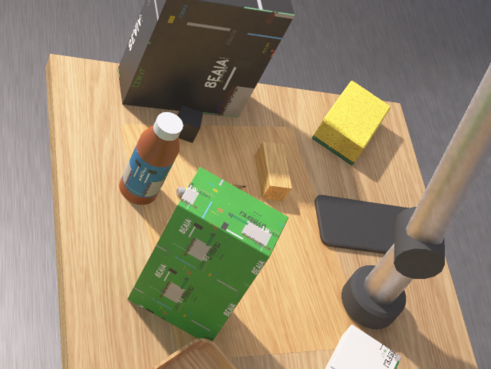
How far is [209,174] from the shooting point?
44.33 inches

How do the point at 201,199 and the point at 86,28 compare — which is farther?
the point at 86,28

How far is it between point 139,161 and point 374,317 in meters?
0.327

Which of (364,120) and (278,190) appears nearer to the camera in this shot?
(278,190)

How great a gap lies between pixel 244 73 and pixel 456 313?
0.396m

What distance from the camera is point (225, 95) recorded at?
140.7 centimetres

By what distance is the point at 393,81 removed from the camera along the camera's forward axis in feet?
9.219

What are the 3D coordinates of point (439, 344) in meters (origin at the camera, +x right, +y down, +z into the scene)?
(0.234, 0.192, 1.342)

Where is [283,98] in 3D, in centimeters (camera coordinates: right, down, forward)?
(5.1, -11.6, 150.2)

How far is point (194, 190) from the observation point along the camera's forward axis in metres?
1.107

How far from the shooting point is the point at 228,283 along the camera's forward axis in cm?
114.0

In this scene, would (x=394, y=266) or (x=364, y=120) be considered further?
(x=364, y=120)

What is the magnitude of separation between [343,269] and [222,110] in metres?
0.258

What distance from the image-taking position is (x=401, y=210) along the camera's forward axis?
4.733ft

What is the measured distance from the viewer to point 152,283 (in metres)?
1.185

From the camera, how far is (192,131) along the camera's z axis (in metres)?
1.376

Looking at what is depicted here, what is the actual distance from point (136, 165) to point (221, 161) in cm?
16.0

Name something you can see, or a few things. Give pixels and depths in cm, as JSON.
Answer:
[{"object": "sponge", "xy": [351, 123], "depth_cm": 146.0}, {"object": "phone", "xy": [356, 224], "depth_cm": 139.9}]
